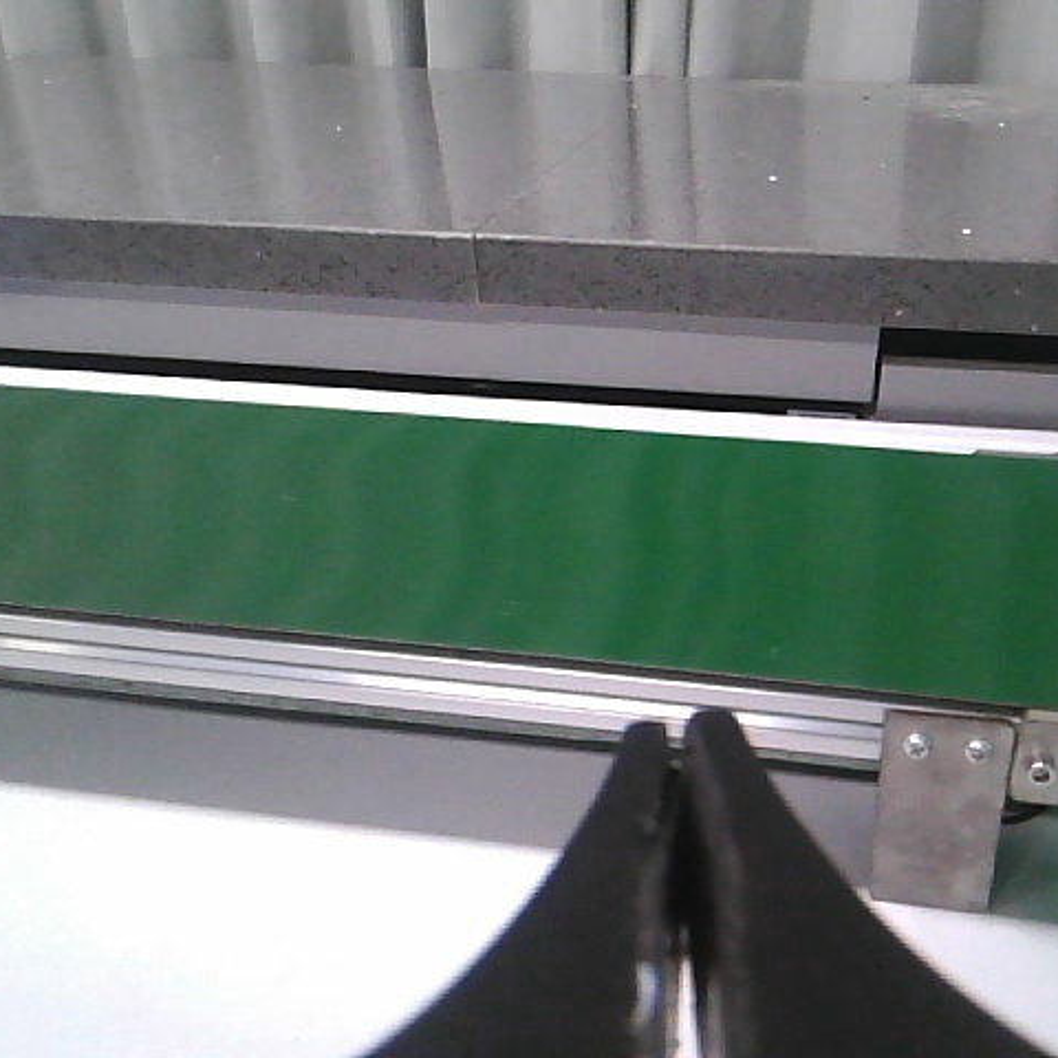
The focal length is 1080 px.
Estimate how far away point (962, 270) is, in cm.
55.0
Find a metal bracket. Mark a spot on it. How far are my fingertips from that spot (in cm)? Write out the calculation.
Where the fingertips would meet: pixel (699, 801), depth ~ 11.7 cm
Metal bracket: pixel (946, 805), depth ~ 29.8 cm
Ahead = object depth - fingertip depth = 29.8 - 11.7 = 18.1 cm
Right of the fingertips ~ 7.2 cm
Down from the fingertips ~ 5.1 cm
Total distance = sqrt(ahead**2 + right**2 + down**2) = sqrt(18.1**2 + 7.2**2 + 5.1**2) = 20.1 cm
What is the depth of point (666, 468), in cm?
40.4
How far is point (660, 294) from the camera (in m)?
0.579
